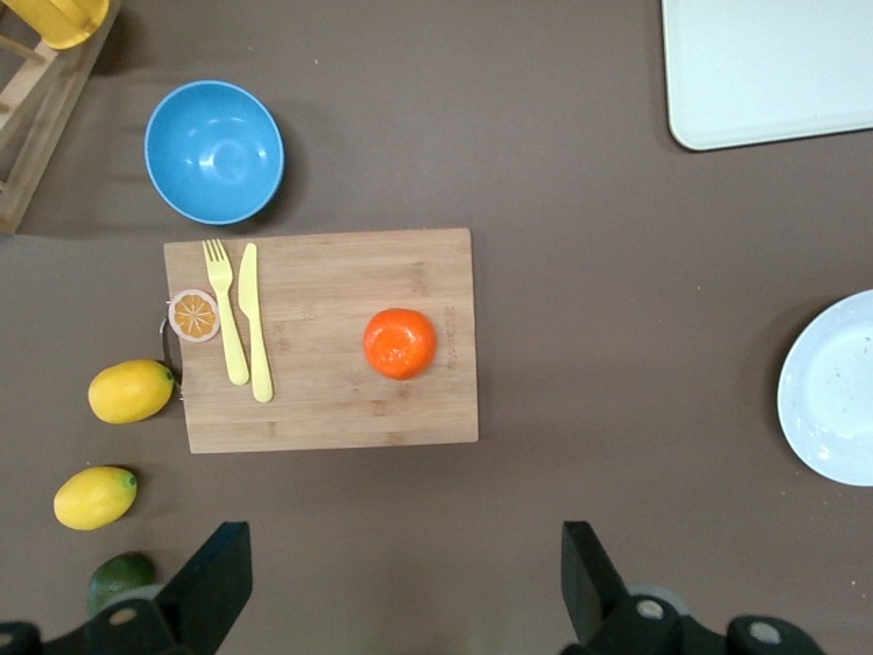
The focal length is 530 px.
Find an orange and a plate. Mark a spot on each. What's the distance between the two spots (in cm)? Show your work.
Orange: at (398, 335), depth ≈ 51.6 cm
Plate: at (825, 381), depth ≈ 59.3 cm
Difference across the image ≈ 48.0 cm
Depth difference = 59.3 - 51.6 = 7.7 cm
Straight-line distance = √(difference across the image² + depth difference²) = √(48.0² + 7.7²) = 48.6 cm
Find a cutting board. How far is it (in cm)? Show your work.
Location: (325, 283)
Edges: (180, 347), (473, 335)
Size in pixels = √((473 - 180)² + (347 - 335)²) = 293 px
Actual size ≈ 32.2 cm
Distance = focal length × actual size / size in pixels = 530 × 32.2 / 293 = 58.2 cm
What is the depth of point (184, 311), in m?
0.568
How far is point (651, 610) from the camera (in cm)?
10.3
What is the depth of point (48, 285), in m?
0.581
